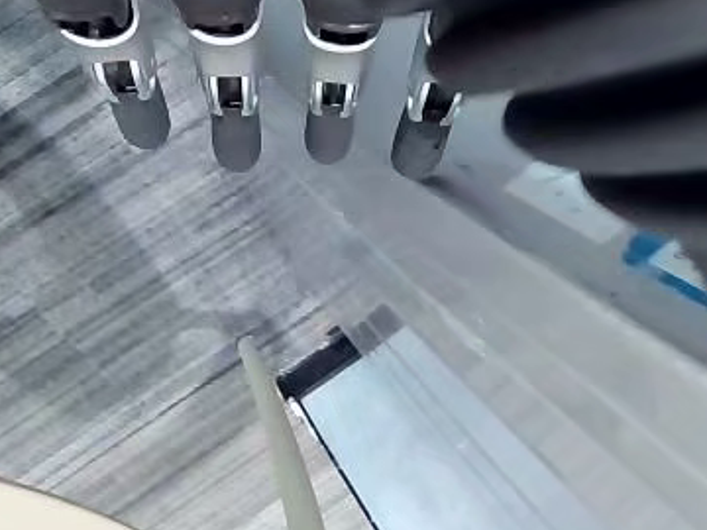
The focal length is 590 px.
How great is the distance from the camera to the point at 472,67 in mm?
69

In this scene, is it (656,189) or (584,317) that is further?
(584,317)

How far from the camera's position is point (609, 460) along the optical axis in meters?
0.254

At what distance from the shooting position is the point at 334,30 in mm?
145

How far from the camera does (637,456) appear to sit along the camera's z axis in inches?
8.36

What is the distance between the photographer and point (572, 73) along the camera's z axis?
60 millimetres

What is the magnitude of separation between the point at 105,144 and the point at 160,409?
13.03 inches

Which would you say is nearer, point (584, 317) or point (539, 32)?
point (539, 32)

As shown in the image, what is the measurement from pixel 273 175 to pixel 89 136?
19.1 centimetres

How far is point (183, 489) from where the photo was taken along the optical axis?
0.803 metres

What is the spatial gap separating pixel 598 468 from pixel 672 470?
10.2 cm

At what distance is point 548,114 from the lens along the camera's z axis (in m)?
0.071

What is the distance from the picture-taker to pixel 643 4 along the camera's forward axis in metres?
0.051

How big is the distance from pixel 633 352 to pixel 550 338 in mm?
47

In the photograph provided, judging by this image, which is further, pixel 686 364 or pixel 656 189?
pixel 686 364

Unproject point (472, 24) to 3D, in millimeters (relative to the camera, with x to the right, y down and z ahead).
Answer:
(13, -26, 65)

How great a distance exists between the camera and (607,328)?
0.173 m

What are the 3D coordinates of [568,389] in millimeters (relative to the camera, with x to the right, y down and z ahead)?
(83, 48, 232)

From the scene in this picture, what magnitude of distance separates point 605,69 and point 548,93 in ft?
0.035

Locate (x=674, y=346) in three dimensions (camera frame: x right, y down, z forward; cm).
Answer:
(8.3, 2.1, 15.5)
